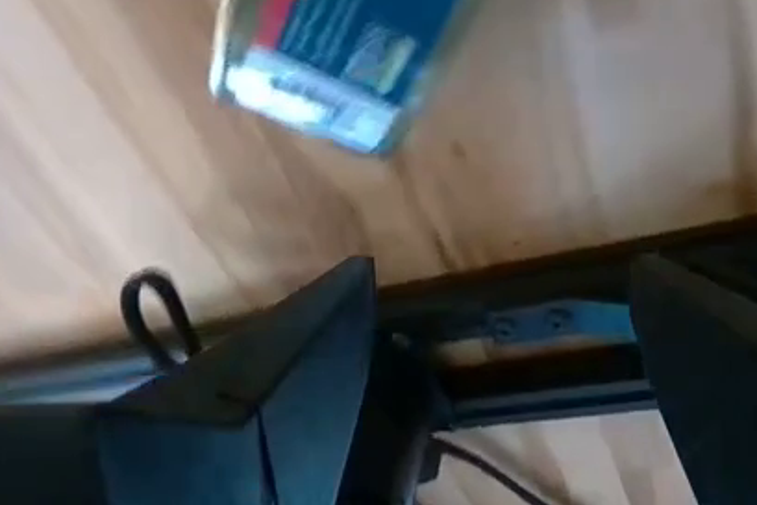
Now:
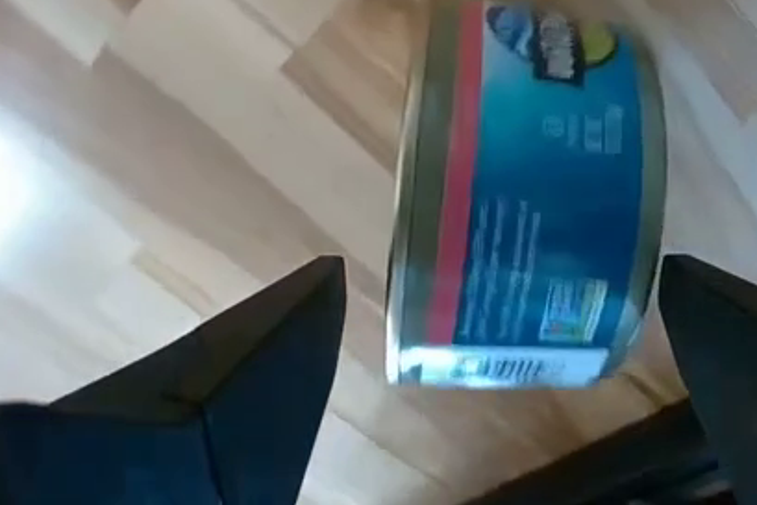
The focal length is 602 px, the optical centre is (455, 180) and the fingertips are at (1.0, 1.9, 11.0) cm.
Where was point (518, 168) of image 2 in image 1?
out of view
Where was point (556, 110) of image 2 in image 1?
out of view
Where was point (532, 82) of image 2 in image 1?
out of view
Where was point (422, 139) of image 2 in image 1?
out of view
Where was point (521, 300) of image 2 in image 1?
[340, 30]
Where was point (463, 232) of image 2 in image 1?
out of view
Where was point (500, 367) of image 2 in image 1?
[308, 97]
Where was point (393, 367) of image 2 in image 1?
[215, 76]
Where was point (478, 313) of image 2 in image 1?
[302, 28]
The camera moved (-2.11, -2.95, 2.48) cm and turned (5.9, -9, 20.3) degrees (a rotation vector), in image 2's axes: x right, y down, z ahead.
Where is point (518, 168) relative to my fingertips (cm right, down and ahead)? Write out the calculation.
Match in image 1: out of view, so can't triangulate
Depth ≈ 9.8 cm
Right of the camera = (x − centre x) × depth / focal length = (518 − 455) × 9.8 / 602 = 1.0 cm
Down from the camera = (y − centre y) × depth / focal length = (168 − 180) × 9.8 / 602 = -0.2 cm
Offset = (right, down, depth) − fingertips = (1.0, -0.2, 9.8) − (1.0, 1.9, 11.0) = (0.0, -2.1, -1.2) cm
If I closed now, would that point be between the fingertips? no
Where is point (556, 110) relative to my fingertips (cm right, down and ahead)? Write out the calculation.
Match in image 1: out of view, so can't triangulate
Depth ≈ 10.1 cm
Right of the camera = (x − centre x) × depth / focal length = (556 − 455) × 10.1 / 602 = 1.7 cm
Down from the camera = (y − centre y) × depth / focal length = (110 − 180) × 10.1 / 602 = -1.2 cm
Offset = (right, down, depth) − fingertips = (1.7, -1.2, 10.1) − (1.0, 1.9, 11.0) = (0.7, -3.1, -0.9) cm
If I closed now, would that point be between the fingertips? no
